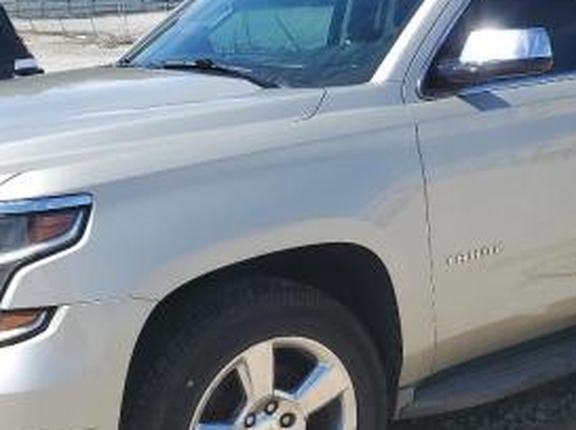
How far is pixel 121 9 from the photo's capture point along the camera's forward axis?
51.9m

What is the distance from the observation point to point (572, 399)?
472 cm

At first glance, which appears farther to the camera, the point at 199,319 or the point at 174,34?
the point at 174,34

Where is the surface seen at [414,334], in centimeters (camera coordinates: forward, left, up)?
(358, -40, -38)

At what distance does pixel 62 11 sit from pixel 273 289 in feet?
167

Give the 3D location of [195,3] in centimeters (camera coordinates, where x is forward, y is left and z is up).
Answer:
(486, 39, 89)

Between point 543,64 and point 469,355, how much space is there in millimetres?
1016

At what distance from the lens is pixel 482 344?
3849 mm

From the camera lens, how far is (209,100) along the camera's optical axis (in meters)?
3.48

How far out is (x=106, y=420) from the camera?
9.65ft

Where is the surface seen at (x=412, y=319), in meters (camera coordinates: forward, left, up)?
(3.56, -0.39, -0.33)

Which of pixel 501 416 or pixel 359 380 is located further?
pixel 501 416

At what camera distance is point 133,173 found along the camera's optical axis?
9.81 feet

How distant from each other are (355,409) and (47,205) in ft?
3.85

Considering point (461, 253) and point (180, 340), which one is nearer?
point (180, 340)

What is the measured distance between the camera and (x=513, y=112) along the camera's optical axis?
12.3 feet

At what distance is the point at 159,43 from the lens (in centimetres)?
465

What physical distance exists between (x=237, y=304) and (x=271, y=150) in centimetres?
45

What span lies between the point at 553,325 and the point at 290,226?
1.33 metres

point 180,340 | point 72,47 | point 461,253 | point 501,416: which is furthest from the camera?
point 72,47

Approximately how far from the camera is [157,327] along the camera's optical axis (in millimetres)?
3107

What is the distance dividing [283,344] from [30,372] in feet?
2.52

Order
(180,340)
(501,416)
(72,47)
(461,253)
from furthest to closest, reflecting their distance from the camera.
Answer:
(72,47) → (501,416) → (461,253) → (180,340)
